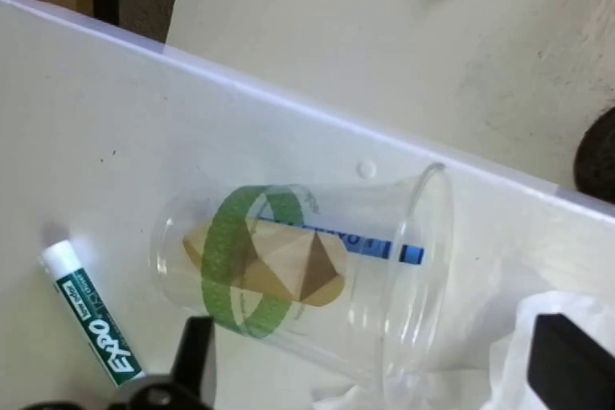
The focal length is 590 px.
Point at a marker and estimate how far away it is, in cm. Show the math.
Location: (59, 260)
Edge pixels: (51, 245), (128, 380)
Span in the image = √((128 - 51)² + (380 - 245)²) = 155 px
Actual span ≈ 8.1 cm
Distance = focal length · actual span / span in the image = 590 · 8.1 / 155 = 30.8 cm
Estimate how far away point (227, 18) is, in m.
0.478
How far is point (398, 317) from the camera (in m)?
0.269
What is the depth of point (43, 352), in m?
0.345
